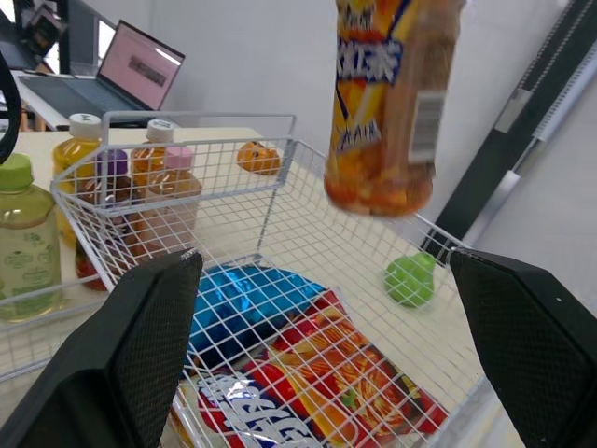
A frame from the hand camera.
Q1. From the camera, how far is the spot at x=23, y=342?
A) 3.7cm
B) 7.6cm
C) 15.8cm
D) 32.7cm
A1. D) 32.7cm

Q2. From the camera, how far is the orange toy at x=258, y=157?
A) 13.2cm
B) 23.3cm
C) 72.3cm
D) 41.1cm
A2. C) 72.3cm

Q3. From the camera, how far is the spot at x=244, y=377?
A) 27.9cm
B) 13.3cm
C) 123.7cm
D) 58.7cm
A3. A) 27.9cm

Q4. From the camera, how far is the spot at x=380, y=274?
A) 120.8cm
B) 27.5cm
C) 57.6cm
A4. C) 57.6cm

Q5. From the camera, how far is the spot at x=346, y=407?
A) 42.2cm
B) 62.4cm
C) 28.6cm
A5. C) 28.6cm

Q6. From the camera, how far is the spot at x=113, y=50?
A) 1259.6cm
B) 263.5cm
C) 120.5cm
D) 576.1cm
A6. C) 120.5cm

